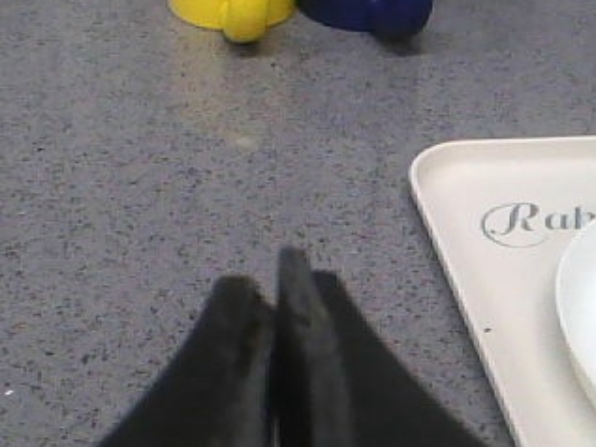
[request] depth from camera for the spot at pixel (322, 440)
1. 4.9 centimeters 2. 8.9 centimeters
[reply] 2
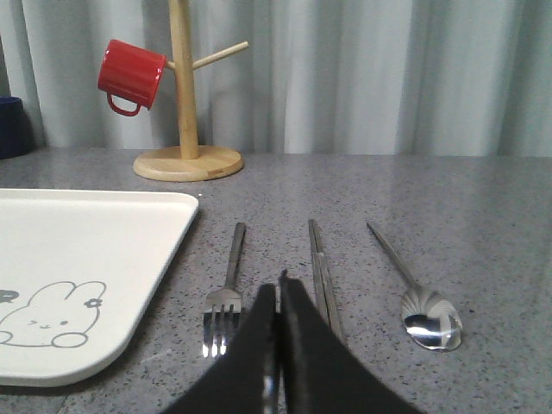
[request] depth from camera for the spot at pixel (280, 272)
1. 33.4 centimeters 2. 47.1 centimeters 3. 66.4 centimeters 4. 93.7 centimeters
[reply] 1
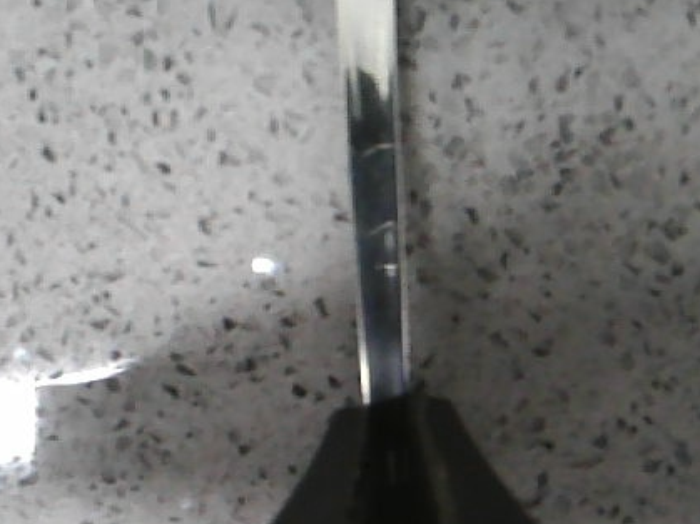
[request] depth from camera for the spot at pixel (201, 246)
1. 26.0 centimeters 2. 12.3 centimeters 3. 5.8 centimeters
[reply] 2
